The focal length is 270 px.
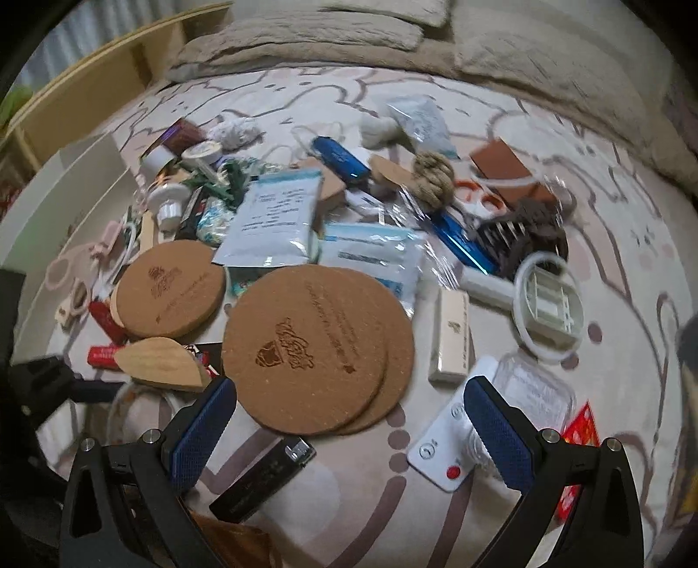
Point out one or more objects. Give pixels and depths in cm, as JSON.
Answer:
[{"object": "black lighter", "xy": [262, 481], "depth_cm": 12.2}, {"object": "white remote", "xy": [441, 455], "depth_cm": 12.8}]

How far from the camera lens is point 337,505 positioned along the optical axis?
12.0 cm

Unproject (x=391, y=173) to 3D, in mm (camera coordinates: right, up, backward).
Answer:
(36, 114, -220)

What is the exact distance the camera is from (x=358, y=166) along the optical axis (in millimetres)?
223

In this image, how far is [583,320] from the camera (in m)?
0.15

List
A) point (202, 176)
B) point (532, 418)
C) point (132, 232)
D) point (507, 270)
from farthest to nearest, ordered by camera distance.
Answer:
point (202, 176) → point (132, 232) → point (507, 270) → point (532, 418)

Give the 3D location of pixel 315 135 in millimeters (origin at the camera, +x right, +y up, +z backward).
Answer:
(-45, 206, -289)

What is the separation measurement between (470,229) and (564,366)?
0.14m

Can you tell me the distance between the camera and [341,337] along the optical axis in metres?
0.15

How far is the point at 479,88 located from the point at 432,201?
1.688 ft

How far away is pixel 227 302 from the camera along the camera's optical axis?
0.605ft

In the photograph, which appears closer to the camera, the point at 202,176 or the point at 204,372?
the point at 204,372

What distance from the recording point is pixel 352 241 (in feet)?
0.56

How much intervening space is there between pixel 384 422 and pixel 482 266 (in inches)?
5.38

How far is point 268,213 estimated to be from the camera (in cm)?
19.2

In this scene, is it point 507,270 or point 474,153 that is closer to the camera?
point 507,270

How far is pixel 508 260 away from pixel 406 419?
13.6cm

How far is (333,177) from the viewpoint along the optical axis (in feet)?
0.70
